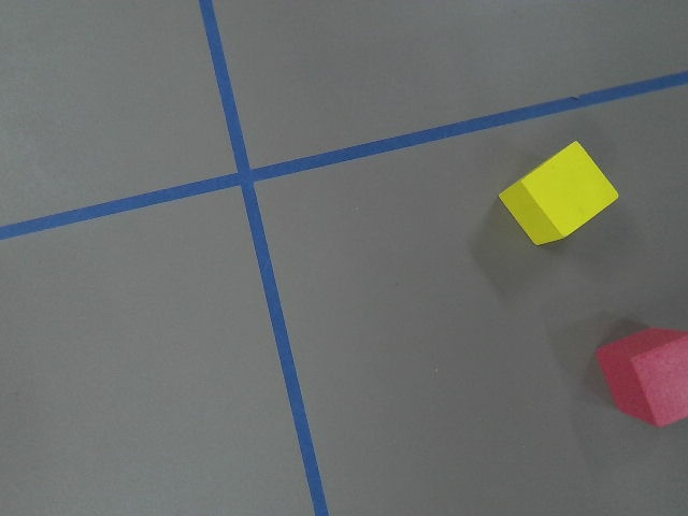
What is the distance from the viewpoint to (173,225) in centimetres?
38.7

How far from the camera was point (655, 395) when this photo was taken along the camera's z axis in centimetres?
33.7

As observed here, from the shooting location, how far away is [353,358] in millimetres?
385

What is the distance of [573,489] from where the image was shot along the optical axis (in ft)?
1.256

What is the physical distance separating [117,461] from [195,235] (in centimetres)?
18.1

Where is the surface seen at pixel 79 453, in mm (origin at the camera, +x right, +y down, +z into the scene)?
(-201, 147, 378)

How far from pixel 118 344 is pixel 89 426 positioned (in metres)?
0.065

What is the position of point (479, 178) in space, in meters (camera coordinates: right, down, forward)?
(0.107, -0.064, 0.393)

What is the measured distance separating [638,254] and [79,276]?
1.429 ft

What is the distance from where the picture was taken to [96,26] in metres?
0.393

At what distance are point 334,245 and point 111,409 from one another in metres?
0.211

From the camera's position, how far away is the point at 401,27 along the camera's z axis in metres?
0.397

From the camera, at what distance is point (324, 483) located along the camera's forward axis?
0.380 m

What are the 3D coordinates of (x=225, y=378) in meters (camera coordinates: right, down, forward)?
(-0.091, 0.091, 0.382)

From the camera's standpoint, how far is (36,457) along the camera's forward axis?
1.237 ft

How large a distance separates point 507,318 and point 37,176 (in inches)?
15.06

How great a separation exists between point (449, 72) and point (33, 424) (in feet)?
1.383

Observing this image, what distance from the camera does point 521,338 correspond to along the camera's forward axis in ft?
1.270
